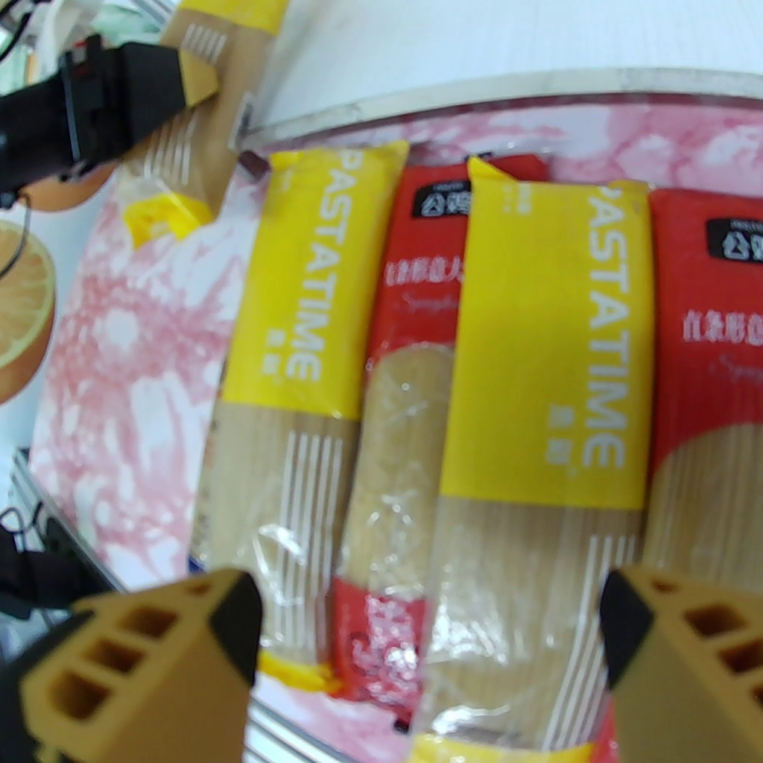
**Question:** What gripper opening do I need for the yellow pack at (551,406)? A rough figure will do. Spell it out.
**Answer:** Eight centimetres

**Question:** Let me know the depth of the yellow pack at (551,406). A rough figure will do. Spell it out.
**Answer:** Eighteen centimetres

